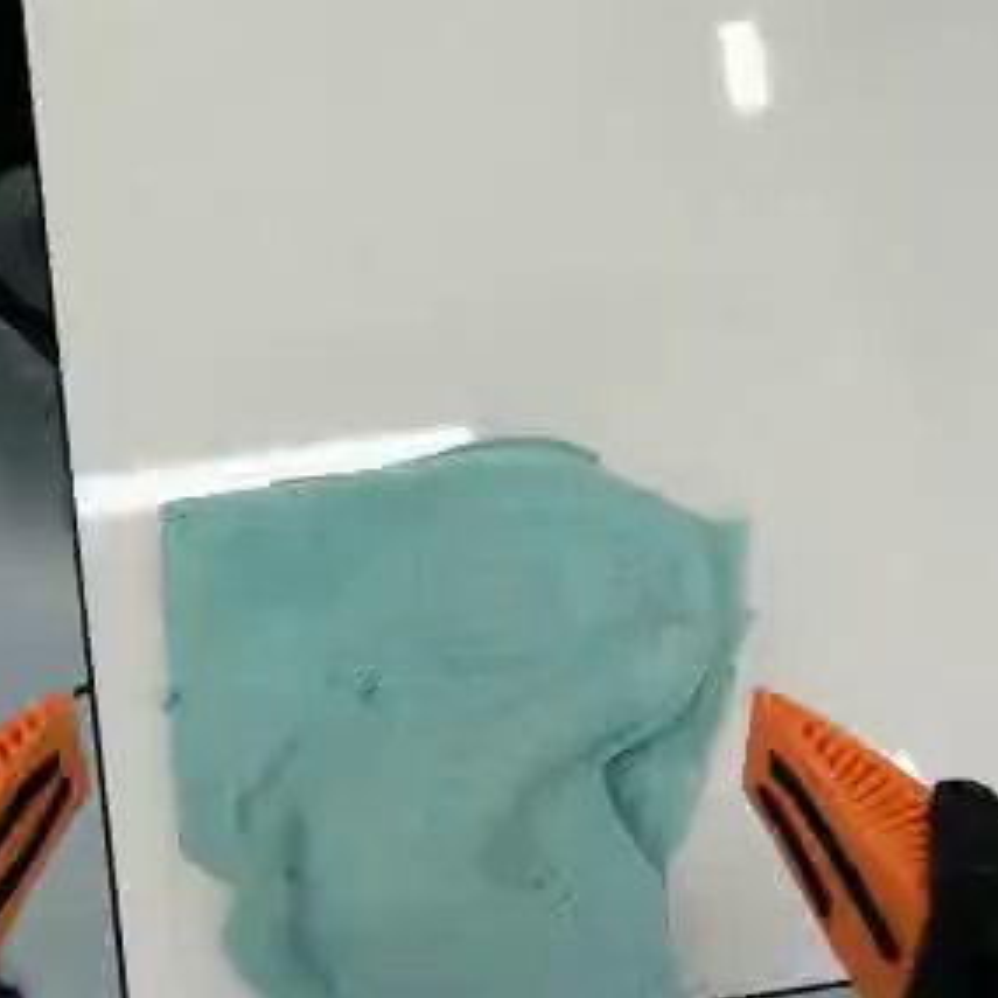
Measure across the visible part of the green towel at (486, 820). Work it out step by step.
Real size ≈ 15.3 cm
Edges: (185, 833), (689, 812)
Size in pixels = √((689 - 185)² + (833 - 812)²) = 504 px
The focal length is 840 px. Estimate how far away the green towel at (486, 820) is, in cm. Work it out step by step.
Distance = focal length × real size / size in pixels = 840 × 15.3 / 504 = 25.5 cm
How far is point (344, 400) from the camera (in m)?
0.290
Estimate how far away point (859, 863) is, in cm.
12.8
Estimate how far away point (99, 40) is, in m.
0.313
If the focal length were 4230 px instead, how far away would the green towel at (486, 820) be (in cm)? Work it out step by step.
Distance = focal length × real size / size in pixels = 4230 × 15.3 / 504 = 128.4 cm
